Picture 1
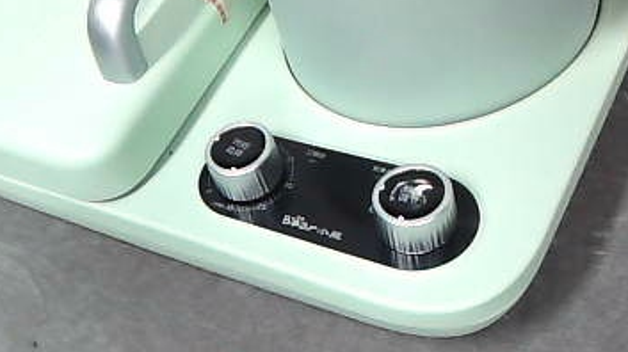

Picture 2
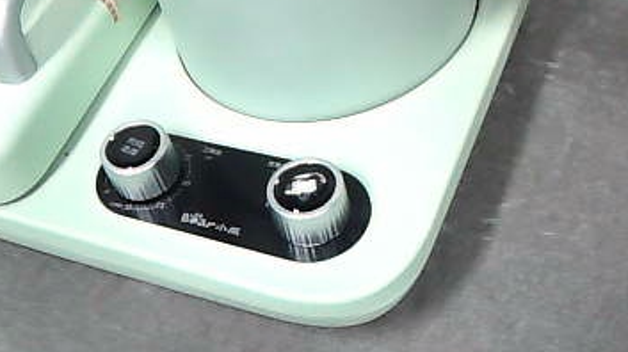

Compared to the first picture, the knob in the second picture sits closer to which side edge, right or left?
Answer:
Left.
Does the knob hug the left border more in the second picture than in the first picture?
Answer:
Yes.
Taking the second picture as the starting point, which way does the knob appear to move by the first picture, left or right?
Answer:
Right.
